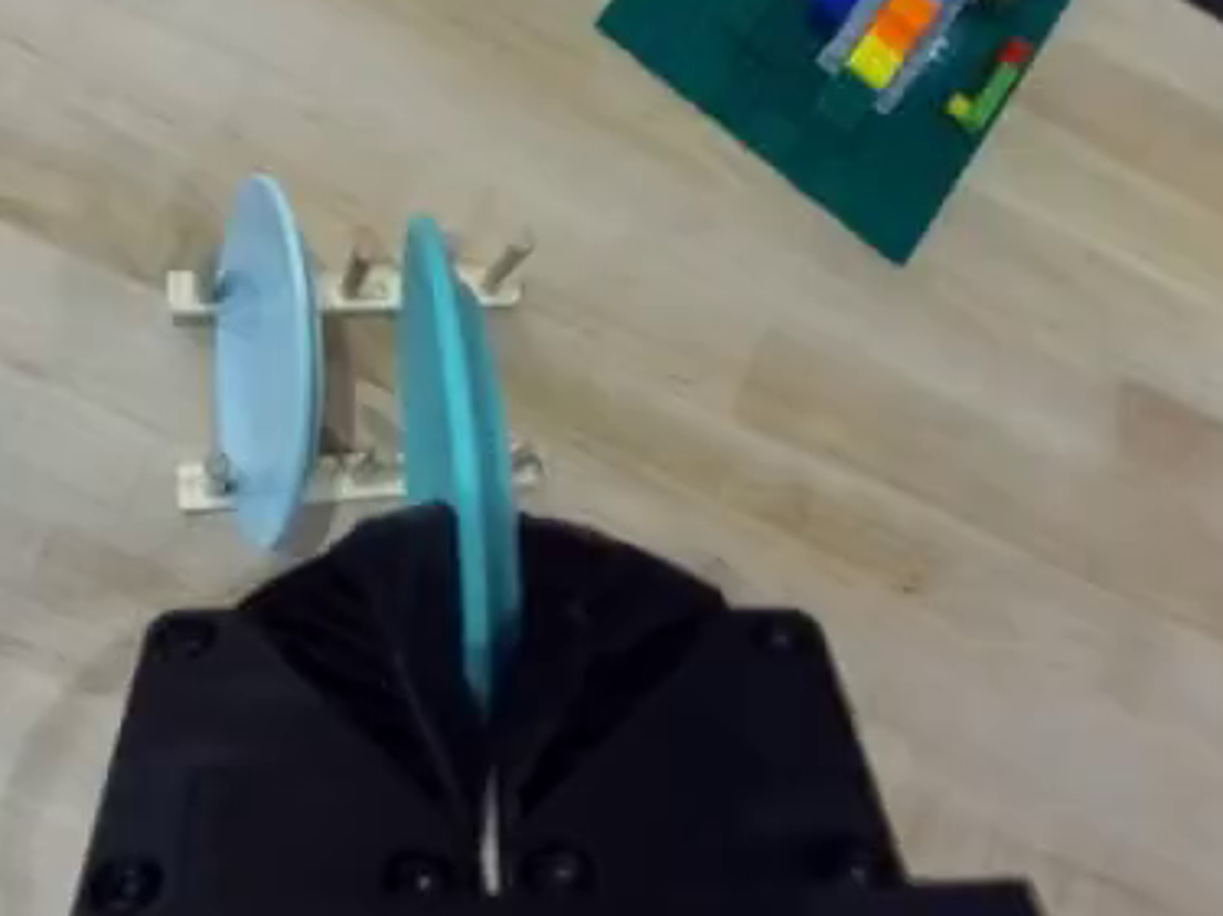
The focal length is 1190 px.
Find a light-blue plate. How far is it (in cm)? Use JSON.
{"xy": [269, 324], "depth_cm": 36.3}
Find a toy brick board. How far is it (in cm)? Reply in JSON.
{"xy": [709, 8], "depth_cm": 48.3}
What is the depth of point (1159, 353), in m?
0.516
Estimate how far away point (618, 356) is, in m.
0.461
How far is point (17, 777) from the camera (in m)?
0.397
